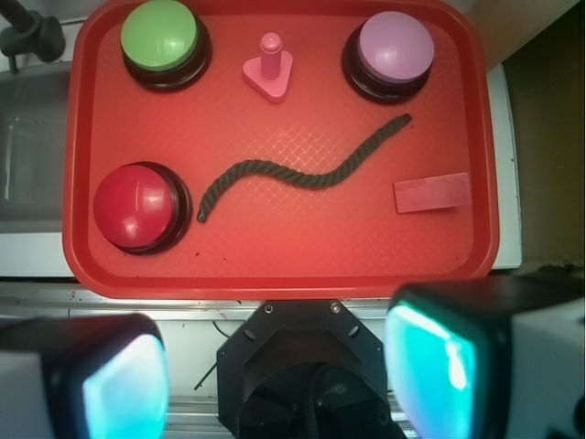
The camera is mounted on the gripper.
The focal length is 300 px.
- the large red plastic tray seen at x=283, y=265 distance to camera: 28.5 cm
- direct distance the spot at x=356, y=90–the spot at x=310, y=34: 7.5 cm
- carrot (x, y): carrot not found
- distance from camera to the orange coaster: no orange coaster visible
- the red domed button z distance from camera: 24.3 cm
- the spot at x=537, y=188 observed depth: 28.9 cm
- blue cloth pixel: not in frame
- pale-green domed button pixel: x=160, y=37
